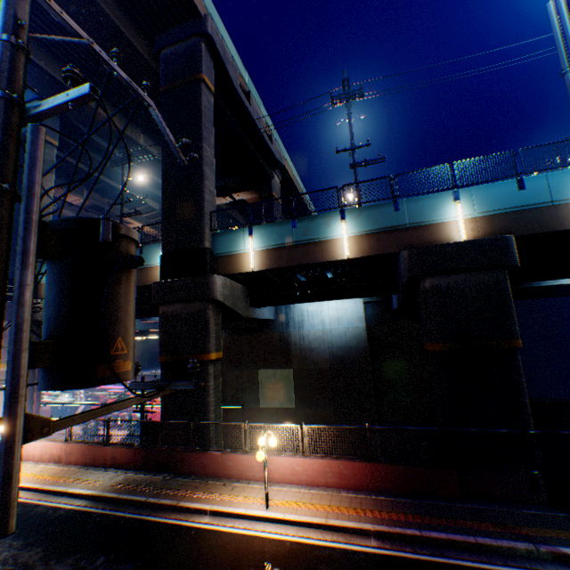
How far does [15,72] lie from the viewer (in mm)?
2443

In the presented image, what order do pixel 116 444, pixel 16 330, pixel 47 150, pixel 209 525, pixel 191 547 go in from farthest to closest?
pixel 47 150, pixel 116 444, pixel 209 525, pixel 191 547, pixel 16 330

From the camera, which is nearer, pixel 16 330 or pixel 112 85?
pixel 16 330

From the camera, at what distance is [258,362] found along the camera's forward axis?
78.6 feet

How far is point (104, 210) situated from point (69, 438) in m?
31.3

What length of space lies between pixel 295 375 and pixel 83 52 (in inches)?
1095

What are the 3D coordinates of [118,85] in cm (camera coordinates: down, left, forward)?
(-1568, 1309, 2245)

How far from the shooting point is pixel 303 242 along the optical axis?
14906 mm

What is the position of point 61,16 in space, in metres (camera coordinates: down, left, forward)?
(-2.95, 2.46, 3.13)

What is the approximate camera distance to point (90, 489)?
11906 millimetres

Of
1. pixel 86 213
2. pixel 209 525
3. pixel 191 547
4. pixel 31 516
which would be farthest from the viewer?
pixel 86 213

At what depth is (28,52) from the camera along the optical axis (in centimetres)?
255

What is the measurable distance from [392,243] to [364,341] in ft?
33.9

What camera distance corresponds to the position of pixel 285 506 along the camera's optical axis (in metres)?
9.88

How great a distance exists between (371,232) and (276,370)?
14.4m

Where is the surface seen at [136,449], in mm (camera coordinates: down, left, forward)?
(7766, 7008, 13469)

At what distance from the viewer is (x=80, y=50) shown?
19.5 meters

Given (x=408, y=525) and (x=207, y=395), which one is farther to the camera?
(x=207, y=395)

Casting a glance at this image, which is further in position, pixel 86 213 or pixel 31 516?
pixel 86 213

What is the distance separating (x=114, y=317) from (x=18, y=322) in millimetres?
708

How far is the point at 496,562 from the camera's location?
7293 millimetres

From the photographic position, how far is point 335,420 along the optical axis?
21.6m

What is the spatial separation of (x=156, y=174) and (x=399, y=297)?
29352mm
